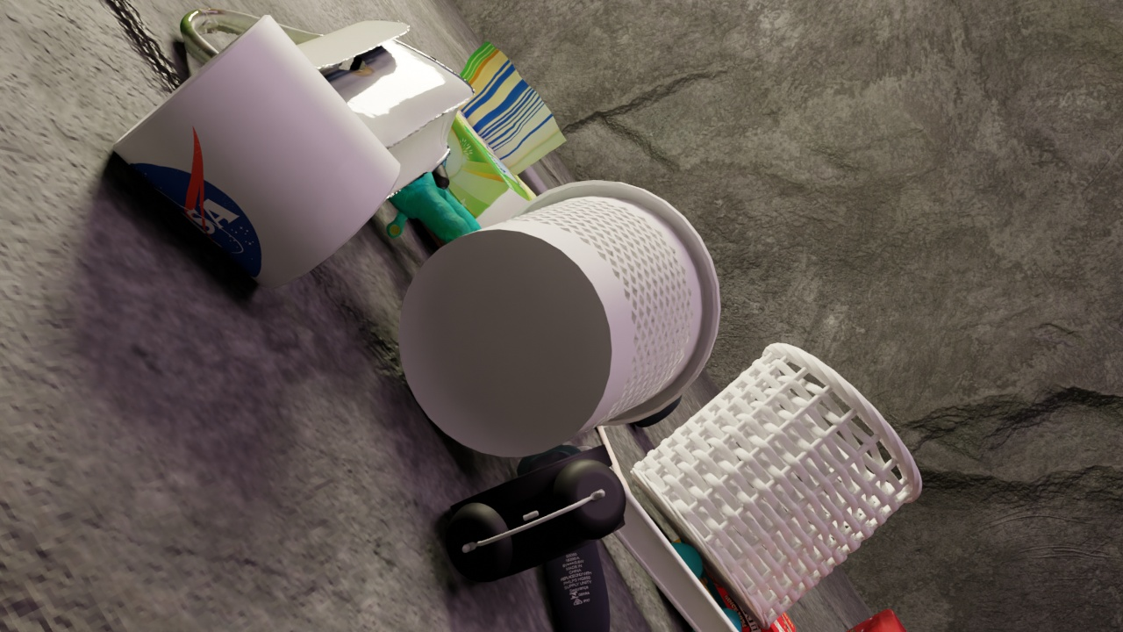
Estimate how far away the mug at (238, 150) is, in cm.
39.4
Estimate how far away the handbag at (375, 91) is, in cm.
50.3
